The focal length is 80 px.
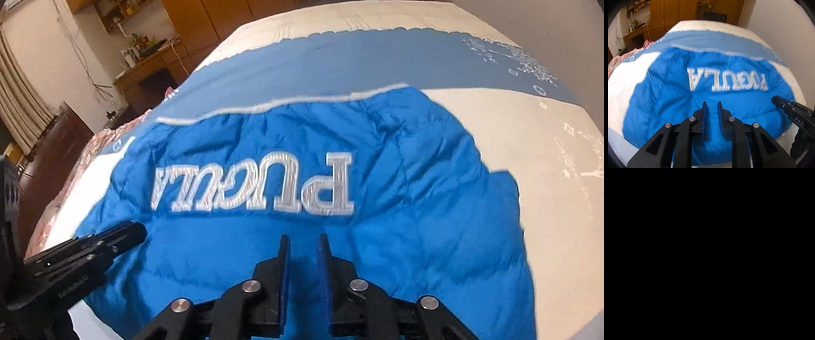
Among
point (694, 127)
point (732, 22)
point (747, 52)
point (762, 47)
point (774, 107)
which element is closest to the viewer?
point (694, 127)

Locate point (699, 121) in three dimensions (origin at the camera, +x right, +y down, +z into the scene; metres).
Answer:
(-0.014, 0.039, 0.080)

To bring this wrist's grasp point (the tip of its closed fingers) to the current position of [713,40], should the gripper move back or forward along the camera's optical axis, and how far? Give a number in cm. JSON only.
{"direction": "forward", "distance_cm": 24.9}

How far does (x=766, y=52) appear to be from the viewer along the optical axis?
463 millimetres

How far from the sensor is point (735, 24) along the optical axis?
197.9 centimetres

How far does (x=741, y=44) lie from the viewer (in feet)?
1.386

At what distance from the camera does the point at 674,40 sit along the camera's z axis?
13.42 inches

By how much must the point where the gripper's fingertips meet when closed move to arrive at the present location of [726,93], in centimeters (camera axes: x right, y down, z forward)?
(2.8, -1.9, 2.2)

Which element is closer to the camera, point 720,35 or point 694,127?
point 694,127

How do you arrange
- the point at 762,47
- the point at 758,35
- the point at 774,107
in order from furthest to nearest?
1. the point at 758,35
2. the point at 762,47
3. the point at 774,107

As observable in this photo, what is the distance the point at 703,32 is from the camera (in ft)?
1.431

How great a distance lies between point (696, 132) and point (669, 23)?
207.7cm

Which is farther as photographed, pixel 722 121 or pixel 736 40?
pixel 736 40

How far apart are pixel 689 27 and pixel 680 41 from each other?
0.299 m

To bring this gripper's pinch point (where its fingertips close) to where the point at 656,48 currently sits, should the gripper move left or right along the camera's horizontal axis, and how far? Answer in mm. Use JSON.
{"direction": "left", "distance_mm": 265}

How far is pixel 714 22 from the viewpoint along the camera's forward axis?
0.739 m

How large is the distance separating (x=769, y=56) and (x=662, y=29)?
6.917 feet

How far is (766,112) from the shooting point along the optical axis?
12.4 cm

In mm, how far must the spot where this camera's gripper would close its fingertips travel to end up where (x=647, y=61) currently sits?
313

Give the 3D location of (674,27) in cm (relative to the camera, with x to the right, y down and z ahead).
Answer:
(-31.5, -49.7, 49.4)

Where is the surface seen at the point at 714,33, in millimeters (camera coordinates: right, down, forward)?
(20, -354, 459)

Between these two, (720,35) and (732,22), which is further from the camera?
(732,22)

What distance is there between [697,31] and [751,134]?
0.594 metres

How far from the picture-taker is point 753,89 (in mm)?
161

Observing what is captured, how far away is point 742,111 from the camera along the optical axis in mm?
127

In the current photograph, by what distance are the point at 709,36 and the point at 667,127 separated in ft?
1.569

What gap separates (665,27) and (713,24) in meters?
1.439
